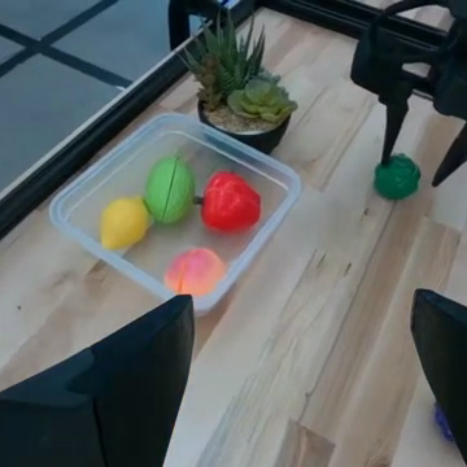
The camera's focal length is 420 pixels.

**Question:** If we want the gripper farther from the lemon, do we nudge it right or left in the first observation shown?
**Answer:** right

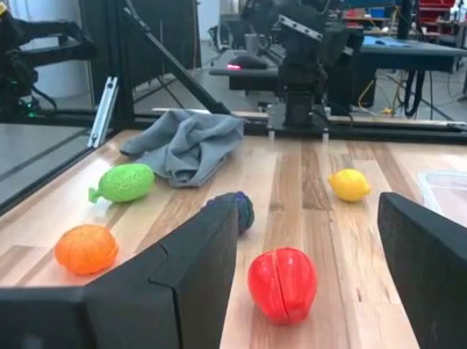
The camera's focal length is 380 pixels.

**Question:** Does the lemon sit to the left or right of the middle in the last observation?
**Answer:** right

